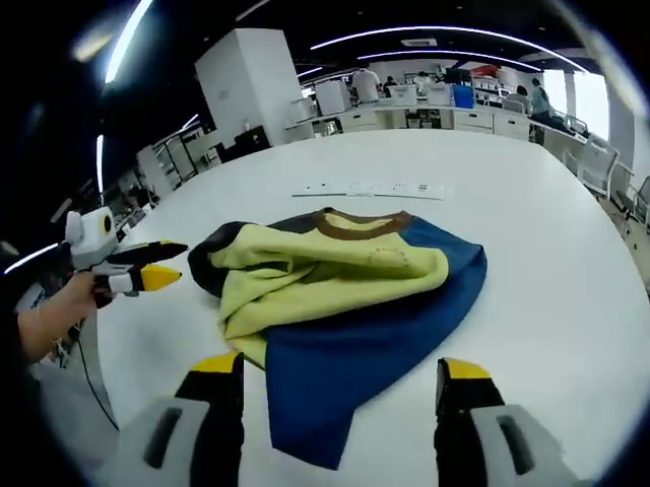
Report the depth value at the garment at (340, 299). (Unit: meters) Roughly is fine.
0.17 meters

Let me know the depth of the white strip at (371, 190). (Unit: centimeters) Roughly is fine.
36 centimeters

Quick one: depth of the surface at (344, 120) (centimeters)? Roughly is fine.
187 centimeters

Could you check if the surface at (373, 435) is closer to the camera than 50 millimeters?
No

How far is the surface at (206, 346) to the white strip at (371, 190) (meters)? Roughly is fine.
0.35 meters

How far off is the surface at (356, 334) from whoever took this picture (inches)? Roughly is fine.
6 inches

